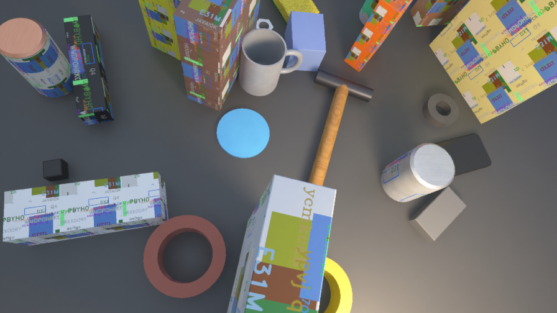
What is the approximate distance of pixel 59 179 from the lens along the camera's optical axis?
0.54m

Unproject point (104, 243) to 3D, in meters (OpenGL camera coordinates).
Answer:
(-0.262, -0.131, -0.528)

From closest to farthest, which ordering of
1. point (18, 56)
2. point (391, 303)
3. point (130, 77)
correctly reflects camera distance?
point (18, 56), point (391, 303), point (130, 77)

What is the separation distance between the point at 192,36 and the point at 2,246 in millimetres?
408

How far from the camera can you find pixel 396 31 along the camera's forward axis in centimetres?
74.7

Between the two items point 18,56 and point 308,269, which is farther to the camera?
point 18,56

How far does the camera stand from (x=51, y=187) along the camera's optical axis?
47.4cm

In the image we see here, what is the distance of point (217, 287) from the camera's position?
534 millimetres

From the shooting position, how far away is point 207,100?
602 millimetres

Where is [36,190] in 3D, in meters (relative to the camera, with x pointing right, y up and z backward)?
(-0.323, -0.046, -0.470)

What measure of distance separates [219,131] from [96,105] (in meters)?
0.20

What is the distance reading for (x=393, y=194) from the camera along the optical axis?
60.6 cm

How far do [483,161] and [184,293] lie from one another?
22.85 inches

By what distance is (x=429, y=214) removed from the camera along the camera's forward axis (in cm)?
60.1

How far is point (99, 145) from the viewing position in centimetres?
57.3

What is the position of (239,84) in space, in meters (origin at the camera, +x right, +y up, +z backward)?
(-0.073, 0.134, -0.649)

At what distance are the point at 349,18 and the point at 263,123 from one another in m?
0.31

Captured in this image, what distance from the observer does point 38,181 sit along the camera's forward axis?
1.776 feet

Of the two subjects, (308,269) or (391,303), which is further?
(391,303)

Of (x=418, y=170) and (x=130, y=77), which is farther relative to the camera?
(x=130, y=77)

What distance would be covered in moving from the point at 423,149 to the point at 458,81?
26.8 centimetres

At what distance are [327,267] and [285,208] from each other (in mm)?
269

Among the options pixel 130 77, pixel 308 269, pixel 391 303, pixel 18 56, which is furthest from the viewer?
pixel 130 77
